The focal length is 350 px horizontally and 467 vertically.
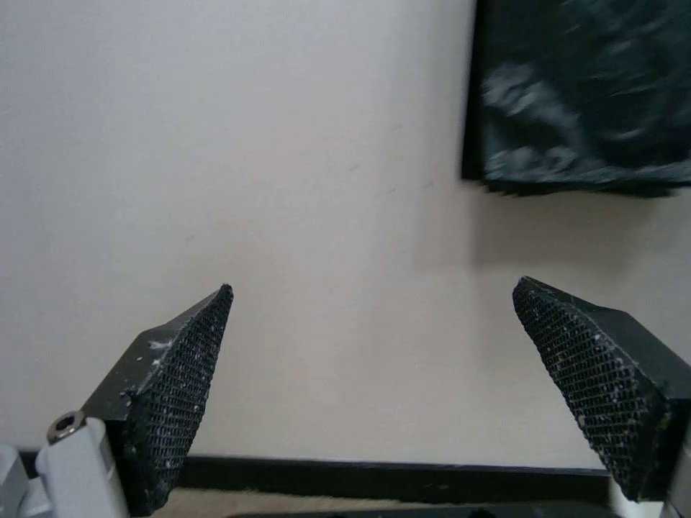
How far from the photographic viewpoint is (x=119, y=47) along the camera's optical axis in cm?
50.7

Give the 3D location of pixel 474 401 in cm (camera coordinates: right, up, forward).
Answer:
(20.5, -16.3, 55.2)

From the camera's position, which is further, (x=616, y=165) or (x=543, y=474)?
(x=543, y=474)

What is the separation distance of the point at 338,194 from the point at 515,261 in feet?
0.875

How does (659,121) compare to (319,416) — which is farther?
(319,416)

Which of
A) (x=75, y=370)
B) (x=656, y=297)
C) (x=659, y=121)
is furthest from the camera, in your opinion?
(x=75, y=370)

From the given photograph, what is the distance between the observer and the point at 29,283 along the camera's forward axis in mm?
595

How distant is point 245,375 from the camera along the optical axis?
58.3 cm

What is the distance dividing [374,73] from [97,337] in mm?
565

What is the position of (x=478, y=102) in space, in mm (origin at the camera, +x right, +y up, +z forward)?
(158, 143, 414)

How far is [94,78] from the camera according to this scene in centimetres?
51.9

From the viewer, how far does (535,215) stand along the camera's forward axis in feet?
1.615

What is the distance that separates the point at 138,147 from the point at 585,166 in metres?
0.603

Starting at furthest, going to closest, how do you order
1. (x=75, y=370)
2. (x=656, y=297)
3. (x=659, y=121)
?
(x=75, y=370) > (x=656, y=297) > (x=659, y=121)

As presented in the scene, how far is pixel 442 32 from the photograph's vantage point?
46.3 cm

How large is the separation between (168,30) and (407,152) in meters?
0.365

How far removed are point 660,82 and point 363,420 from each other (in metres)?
0.499

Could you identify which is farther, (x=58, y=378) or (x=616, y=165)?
(x=58, y=378)

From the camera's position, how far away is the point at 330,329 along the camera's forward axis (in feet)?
1.816

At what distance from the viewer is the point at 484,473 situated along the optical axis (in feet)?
1.863

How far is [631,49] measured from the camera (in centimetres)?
36.8

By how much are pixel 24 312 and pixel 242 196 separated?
1.422ft

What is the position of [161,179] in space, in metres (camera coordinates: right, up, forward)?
(-0.283, 0.097, 0.539)
